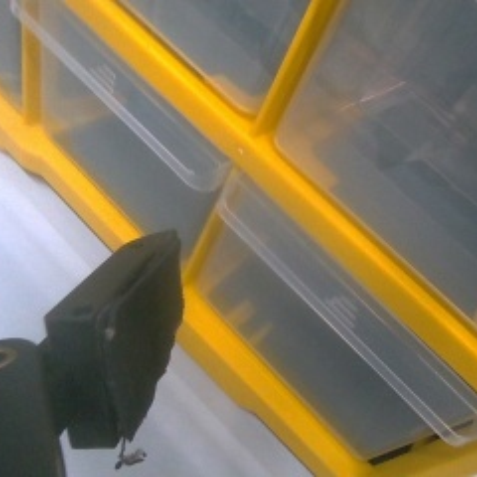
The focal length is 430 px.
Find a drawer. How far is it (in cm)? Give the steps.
Pixel: (320, 346)
Edges: (216, 237), (431, 438)
Size in the image = √((431 - 216)² + (438 - 237)²) = 294 px
Physical size ≈ 11.2 cm
Distance = focal length × physical size / size in the image = 430 × 11.2 / 294 = 16.4 cm
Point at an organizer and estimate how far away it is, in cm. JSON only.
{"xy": [229, 34], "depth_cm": 13.5}
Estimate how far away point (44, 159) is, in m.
0.220
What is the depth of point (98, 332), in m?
0.063
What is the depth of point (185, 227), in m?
0.190
